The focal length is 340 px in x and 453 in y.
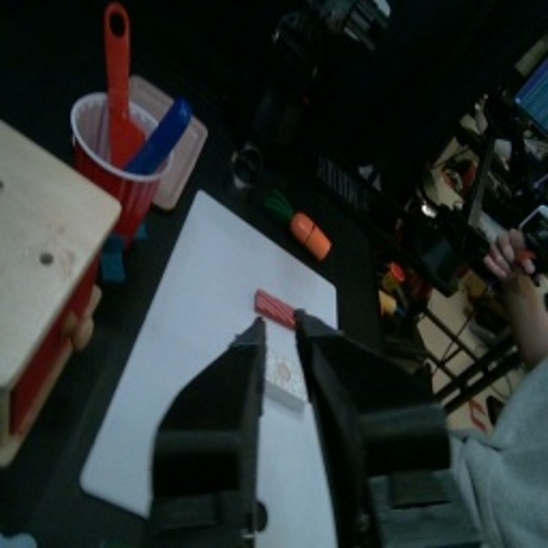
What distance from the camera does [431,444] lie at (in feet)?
0.234

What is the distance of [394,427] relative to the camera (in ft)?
0.236

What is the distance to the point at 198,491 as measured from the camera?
0.070 metres
